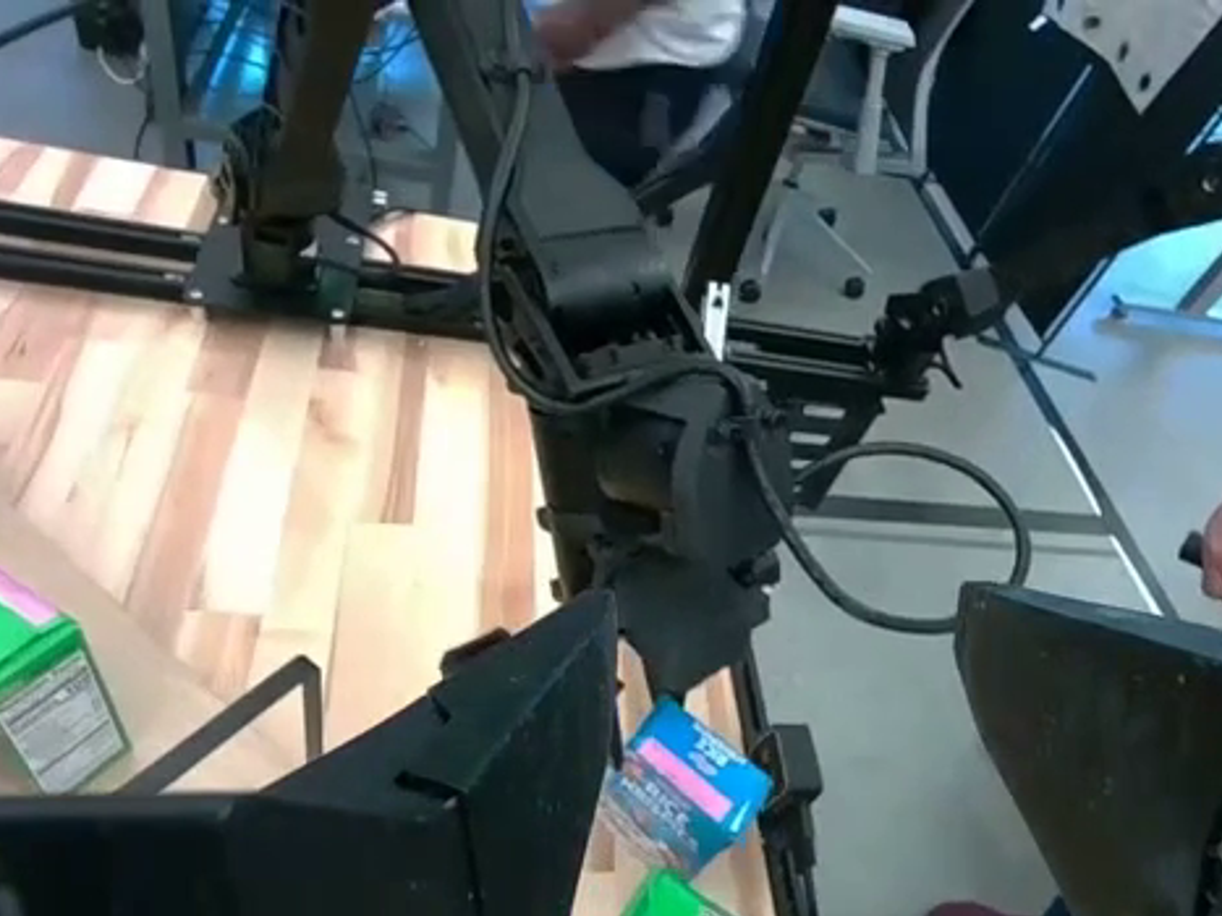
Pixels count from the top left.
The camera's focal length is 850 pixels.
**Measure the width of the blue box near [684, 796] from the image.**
2.7 inches

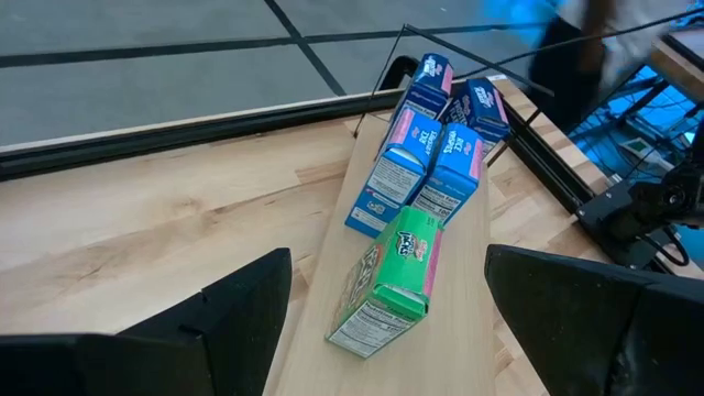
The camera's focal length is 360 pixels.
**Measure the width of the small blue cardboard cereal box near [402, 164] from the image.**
1.6 inches

